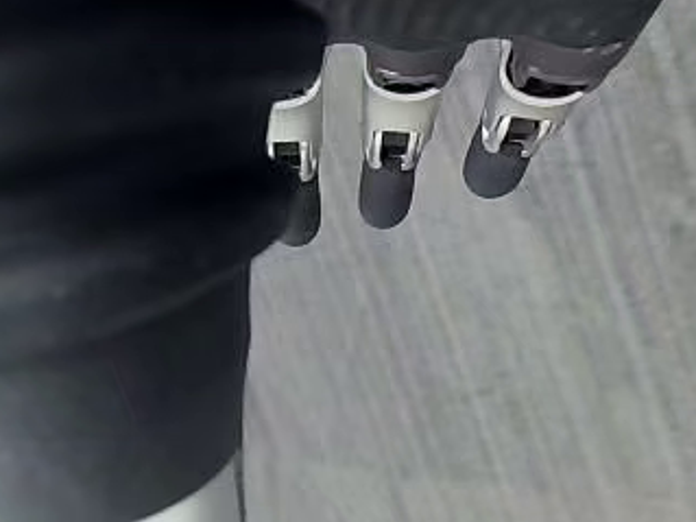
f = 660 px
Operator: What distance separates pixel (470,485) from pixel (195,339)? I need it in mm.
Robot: approx 920 millimeters
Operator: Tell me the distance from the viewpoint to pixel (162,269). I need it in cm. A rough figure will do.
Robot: Estimated at 6 centimeters.
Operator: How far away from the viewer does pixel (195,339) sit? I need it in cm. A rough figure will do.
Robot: About 6 centimeters.
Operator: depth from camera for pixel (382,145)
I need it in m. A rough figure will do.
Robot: Close to 0.18 meters.
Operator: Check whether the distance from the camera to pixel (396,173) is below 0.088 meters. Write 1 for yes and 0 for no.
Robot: 0
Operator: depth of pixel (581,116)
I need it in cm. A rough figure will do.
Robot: Around 67 centimeters.
